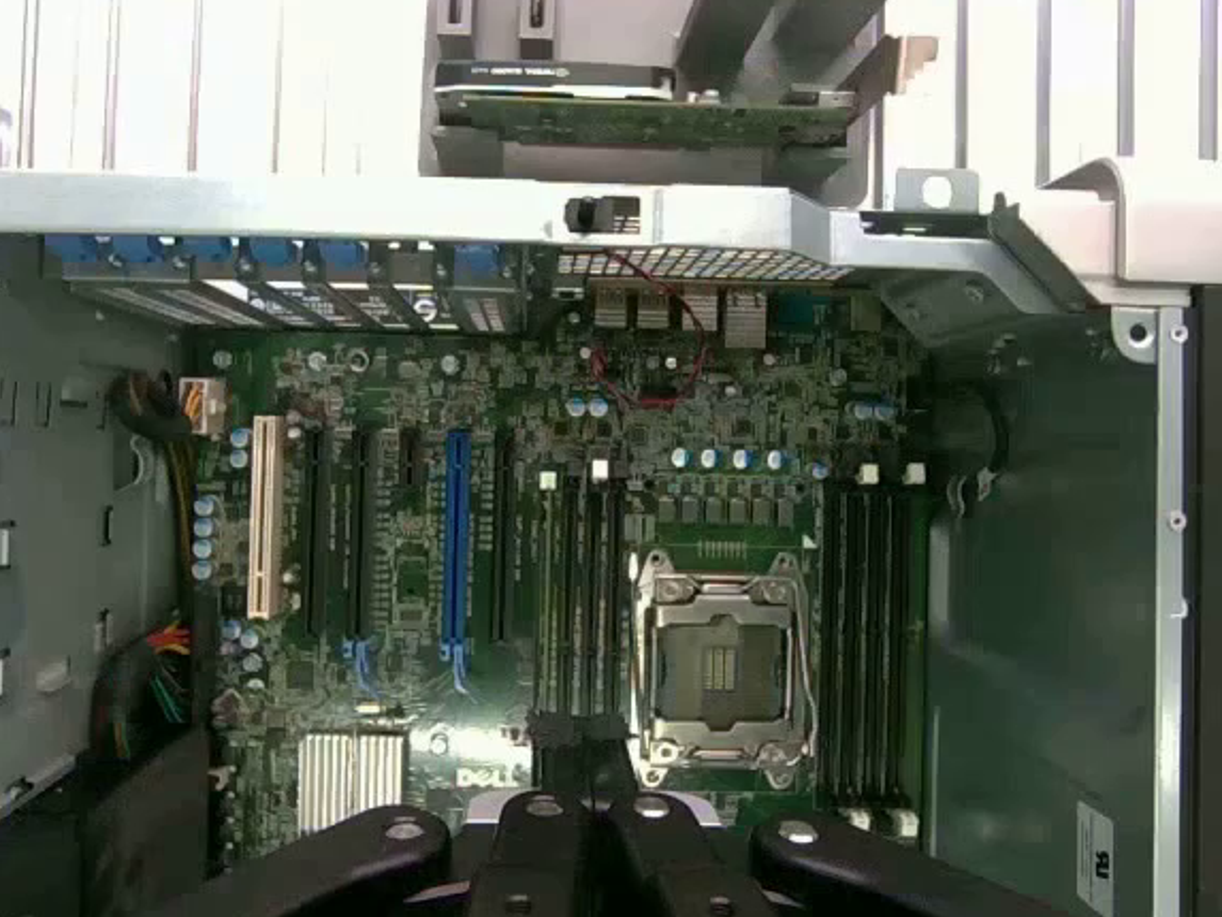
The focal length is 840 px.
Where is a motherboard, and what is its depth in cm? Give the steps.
Location: (636, 512)
Edges: (197, 584), (921, 549)
Size in pixels = √((921 − 197)² + (584 − 549)²) = 725 px
True size ≈ 31.8 cm
Distance from the camera = focal length × true size ÷ size in pixels = 840 × 31.8 ÷ 725 = 36.8 cm
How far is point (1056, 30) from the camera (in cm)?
39.1
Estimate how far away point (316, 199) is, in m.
0.220
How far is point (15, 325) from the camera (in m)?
0.250
